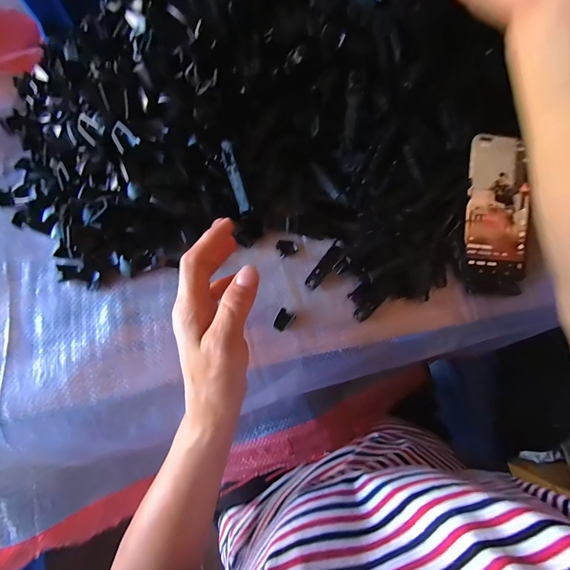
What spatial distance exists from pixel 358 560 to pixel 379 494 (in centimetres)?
4.7

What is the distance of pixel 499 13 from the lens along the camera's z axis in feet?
0.599

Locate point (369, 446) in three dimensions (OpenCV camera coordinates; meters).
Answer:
(0.098, 0.188, 0.339)

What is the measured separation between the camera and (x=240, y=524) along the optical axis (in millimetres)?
342

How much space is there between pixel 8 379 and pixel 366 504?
1.136 ft

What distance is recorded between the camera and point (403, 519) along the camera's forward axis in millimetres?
197

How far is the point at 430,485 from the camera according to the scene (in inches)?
8.03

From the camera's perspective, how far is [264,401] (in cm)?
30.4

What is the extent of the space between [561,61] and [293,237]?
23.9cm

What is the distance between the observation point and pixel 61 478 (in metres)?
0.310

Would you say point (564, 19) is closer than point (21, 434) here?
Yes

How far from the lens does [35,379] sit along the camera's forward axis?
0.287 meters

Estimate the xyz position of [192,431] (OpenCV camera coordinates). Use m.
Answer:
(-0.064, 0.101, 0.202)

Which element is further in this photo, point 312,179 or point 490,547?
point 312,179

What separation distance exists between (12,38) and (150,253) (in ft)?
1.062

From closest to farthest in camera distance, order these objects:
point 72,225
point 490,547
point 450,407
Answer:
point 490,547 → point 72,225 → point 450,407

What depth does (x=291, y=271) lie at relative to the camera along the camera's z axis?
0.330m

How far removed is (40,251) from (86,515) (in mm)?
289

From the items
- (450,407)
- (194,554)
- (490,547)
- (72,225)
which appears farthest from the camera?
(450,407)

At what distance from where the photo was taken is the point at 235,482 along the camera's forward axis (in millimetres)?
346

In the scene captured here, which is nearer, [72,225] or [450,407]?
[72,225]

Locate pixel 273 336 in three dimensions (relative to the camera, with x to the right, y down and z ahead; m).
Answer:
(-0.012, 0.055, 0.308)

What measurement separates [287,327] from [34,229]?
0.295 meters
